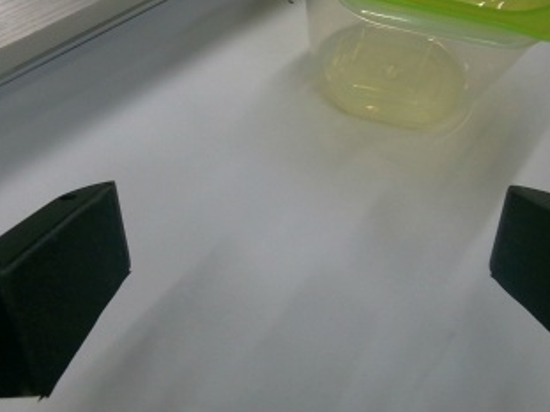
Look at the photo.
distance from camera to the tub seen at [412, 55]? It's 0.186 m away.
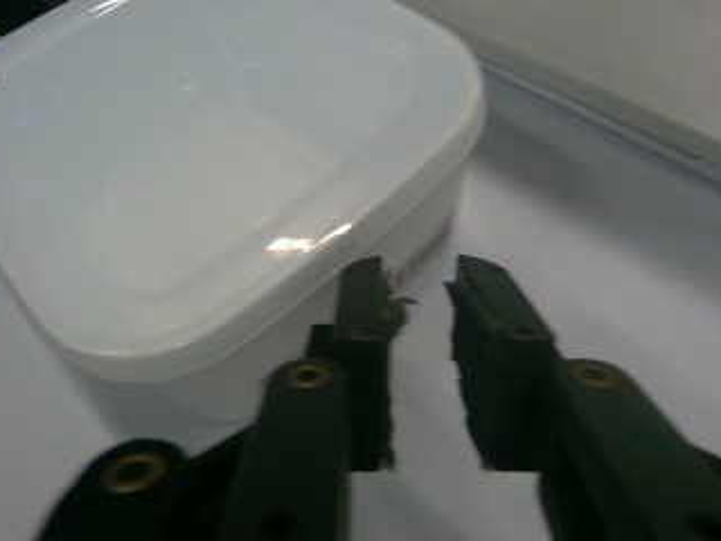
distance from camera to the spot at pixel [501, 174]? It's 0.178 m away.
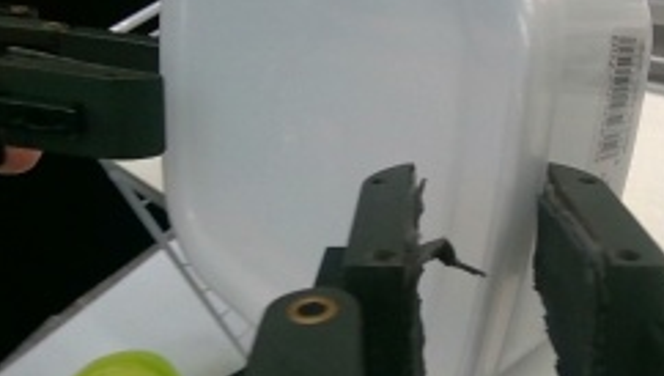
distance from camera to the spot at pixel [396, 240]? It's 0.079 m away.
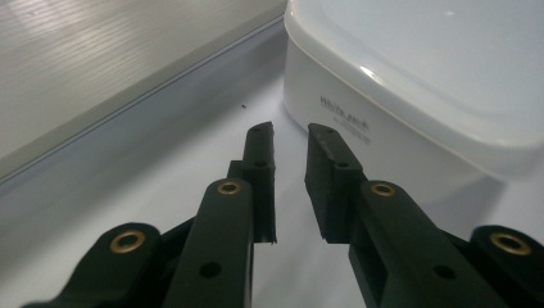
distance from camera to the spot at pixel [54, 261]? It's 0.117 m away.
